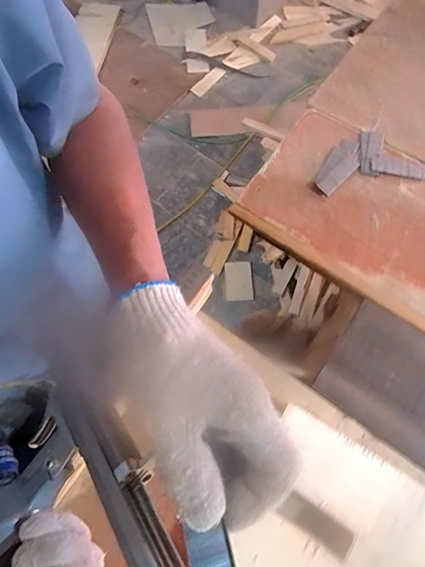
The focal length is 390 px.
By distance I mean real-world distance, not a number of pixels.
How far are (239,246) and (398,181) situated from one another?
2.864 feet

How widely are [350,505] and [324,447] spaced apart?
61 millimetres

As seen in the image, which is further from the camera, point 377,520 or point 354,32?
point 354,32

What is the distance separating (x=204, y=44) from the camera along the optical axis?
6.192 feet

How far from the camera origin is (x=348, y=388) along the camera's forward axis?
20.50 inches

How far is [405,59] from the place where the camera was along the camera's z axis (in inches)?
27.33

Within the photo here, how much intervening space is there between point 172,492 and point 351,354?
0.39 meters

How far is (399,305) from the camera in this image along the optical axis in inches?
21.55

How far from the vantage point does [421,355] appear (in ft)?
1.72

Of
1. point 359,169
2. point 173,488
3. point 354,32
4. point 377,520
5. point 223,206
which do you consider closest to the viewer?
point 173,488

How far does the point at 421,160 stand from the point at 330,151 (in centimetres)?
15.0

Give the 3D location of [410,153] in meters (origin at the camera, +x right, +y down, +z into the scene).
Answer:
(0.331, -0.219, 0.626)

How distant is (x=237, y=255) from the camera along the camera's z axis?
4.768 feet

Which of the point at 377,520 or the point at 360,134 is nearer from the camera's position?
the point at 377,520

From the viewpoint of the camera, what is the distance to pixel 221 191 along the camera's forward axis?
154.1 cm

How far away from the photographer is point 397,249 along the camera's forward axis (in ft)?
1.87

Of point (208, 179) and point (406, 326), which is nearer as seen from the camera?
point (406, 326)

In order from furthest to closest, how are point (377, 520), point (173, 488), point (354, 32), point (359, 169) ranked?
1. point (354, 32)
2. point (359, 169)
3. point (377, 520)
4. point (173, 488)

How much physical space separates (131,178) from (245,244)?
1.14 m

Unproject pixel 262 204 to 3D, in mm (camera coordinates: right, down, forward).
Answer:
(80, -127, 609)

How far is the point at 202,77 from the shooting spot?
1787 mm

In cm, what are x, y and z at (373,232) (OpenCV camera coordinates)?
(24.6, -7.9, 58.1)

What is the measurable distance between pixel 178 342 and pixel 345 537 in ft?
1.13
